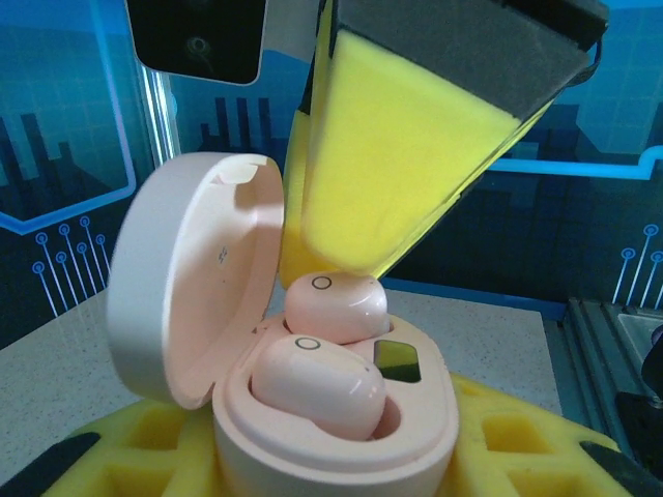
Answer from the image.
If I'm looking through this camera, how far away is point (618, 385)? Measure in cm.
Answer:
45.6 centimetres
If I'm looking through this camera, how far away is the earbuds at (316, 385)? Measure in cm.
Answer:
5.7 centimetres
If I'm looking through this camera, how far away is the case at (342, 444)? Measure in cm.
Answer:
5.2 centimetres
